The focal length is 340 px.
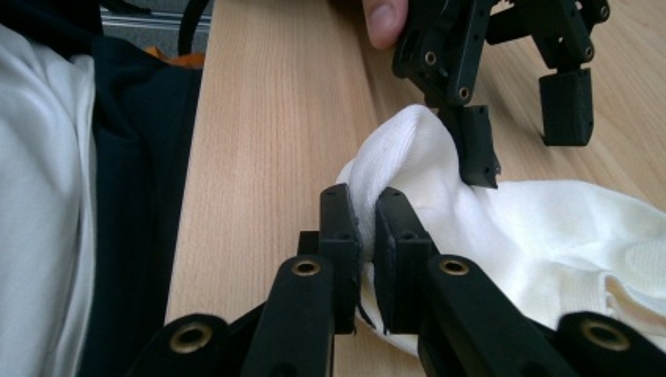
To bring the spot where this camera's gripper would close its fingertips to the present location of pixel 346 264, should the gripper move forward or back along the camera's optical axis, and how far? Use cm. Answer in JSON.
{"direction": "back", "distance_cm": 3.2}

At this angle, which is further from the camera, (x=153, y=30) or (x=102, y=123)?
(x=153, y=30)

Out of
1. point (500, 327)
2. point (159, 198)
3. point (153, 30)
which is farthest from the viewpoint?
point (153, 30)

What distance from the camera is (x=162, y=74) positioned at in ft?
0.723

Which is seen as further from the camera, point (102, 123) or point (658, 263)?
point (102, 123)

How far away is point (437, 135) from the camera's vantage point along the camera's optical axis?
0.133 meters

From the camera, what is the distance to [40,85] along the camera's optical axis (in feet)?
0.601

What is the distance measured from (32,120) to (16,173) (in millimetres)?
36

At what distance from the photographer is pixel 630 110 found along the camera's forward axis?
22.9 centimetres

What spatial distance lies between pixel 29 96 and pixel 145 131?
55mm

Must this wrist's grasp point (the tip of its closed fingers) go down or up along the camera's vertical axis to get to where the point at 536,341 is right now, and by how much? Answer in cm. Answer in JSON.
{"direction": "down", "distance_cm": 1.8}

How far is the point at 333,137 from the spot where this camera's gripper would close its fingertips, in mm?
76

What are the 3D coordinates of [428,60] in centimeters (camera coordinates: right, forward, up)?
(4.2, 15.0, 5.6)

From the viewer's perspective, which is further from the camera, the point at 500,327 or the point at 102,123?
the point at 102,123

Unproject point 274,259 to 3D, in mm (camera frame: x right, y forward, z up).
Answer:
(-24, 142, -30)

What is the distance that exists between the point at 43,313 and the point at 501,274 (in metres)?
0.189

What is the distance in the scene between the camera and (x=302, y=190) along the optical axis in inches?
6.32

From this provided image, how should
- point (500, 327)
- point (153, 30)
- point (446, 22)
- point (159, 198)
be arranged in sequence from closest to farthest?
point (500, 327) → point (446, 22) → point (159, 198) → point (153, 30)

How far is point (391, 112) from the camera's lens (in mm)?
195

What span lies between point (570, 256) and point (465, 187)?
5.4cm

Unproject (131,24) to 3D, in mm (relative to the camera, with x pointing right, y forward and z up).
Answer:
(-677, 1139, 551)

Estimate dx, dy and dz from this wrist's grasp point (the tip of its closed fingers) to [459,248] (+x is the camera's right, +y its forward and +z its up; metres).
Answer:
(0.044, 0.029, -0.019)

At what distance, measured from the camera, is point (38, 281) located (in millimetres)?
140

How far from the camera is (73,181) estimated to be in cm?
16.3

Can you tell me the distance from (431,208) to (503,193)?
51 millimetres

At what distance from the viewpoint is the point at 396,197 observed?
103 millimetres

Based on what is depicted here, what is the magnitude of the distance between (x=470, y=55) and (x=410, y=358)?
0.124m
